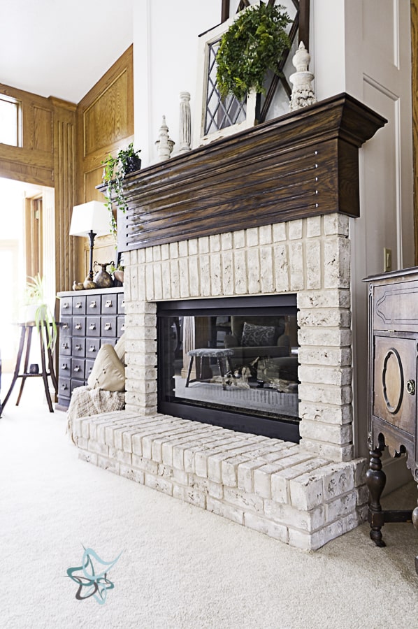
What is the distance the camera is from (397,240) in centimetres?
224

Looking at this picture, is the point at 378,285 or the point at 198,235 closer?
the point at 378,285

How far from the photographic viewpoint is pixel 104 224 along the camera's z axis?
4.23 m

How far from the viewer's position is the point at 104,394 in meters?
3.09

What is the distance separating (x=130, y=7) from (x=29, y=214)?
2.92 meters

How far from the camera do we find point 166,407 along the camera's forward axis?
9.30 ft

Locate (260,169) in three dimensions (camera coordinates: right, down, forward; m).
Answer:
(0.23, -0.65, 2.13)

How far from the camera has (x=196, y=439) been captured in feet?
7.29

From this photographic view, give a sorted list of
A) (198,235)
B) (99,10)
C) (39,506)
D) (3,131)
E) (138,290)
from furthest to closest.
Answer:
(3,131) > (99,10) > (138,290) > (198,235) > (39,506)

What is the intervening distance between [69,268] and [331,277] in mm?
3592

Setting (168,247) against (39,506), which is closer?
(39,506)

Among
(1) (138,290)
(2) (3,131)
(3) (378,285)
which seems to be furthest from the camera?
(2) (3,131)

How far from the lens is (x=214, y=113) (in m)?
2.49

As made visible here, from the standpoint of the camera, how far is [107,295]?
3.68 m

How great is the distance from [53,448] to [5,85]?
3.49 metres

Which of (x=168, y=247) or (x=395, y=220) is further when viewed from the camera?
(x=168, y=247)

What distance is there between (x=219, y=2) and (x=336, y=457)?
234 centimetres

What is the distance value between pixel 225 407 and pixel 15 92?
3855mm

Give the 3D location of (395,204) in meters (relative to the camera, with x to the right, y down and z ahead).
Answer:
(0.88, -0.52, 2.24)

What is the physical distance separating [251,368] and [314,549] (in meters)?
0.96

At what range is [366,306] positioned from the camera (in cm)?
203

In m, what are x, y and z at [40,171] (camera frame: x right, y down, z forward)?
(-1.68, -1.43, 4.75)

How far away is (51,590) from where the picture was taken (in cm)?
140
